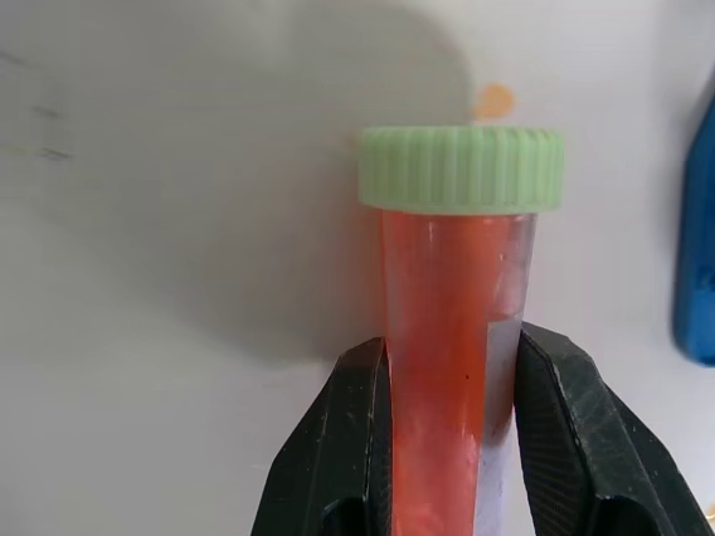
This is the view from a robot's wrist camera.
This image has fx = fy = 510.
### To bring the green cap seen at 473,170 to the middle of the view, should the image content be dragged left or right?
Left

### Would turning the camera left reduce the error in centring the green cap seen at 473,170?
No

